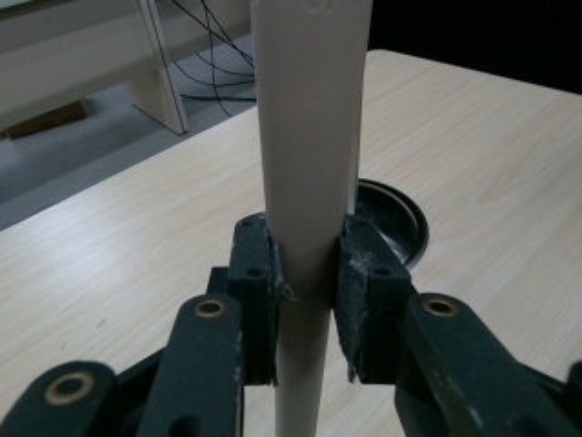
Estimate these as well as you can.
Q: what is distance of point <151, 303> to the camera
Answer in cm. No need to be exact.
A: About 34 cm from the camera.
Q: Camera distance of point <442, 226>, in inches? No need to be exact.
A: Looks like 16 in.
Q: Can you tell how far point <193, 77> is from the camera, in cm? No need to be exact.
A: 214 cm.
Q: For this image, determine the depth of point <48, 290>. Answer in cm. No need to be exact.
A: 35 cm from the camera.
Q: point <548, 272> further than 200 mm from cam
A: Yes.
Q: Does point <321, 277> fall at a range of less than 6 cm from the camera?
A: No.
